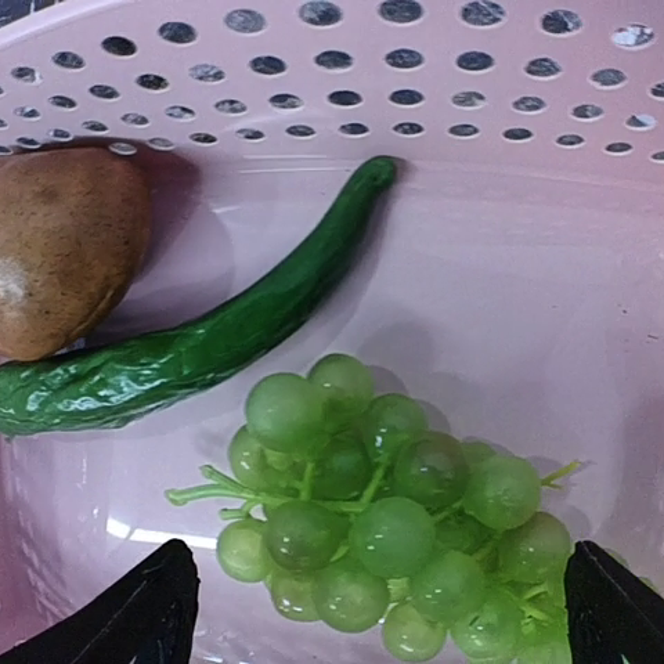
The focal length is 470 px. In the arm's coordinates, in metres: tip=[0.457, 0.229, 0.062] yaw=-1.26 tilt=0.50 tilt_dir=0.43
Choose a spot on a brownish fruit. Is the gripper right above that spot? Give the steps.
Brownish fruit: at (50, 227)
Where the gripper would land: (383, 566)
Gap right in the image ≈ -0.083 m
Gap up in the image ≈ 0.079 m
Image right, in the arm's axes = (cos(yaw), sin(yaw)) = (cos(-1.26), sin(-1.26)) = (0.306, -0.952)
Image up, in the arm's axes = (-sin(yaw), cos(yaw)) = (0.952, 0.306)
Move = gap right × image right + gap up × image up = -0.083 × (0.306, -0.952) + 0.079 × (0.952, 0.306) = (0.050, 0.103) m
New position = tip + move = (0.457, 0.229) + (0.050, 0.103) = (0.507, 0.332) m
Length of the move = √(0.050² + 0.103²) = 0.114 m
Lined up (within 0.02 m)? 0.114 ≥ 0.02, so no
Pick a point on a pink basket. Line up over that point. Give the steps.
Pink basket: at (596, 275)
Where the gripper would land: (383, 566)
Gap right in the image ≈ 0.062 m
Gap up in the image ≈ 0.070 m
Image right, in the arm's axes = (cos(yaw), sin(yaw)) = (cos(-1.26), sin(-1.26)) = (0.306, -0.952)
Image up, in the arm's axes = (-sin(yaw), cos(yaw)) = (0.952, 0.306)
Move = gap right × image right + gap up × image up = 0.062 × (0.306, -0.952) + 0.070 × (0.952, 0.306) = (0.086, -0.038) m
New position = tip + move = (0.457, 0.229) + (0.086, -0.038) = (0.543, 0.191) m
Length of the move = √(0.086² + (-0.038)²) = 0.094 m
Lined up to begin with (within 0.02 m)? 0.094 ≥ 0.02, so no
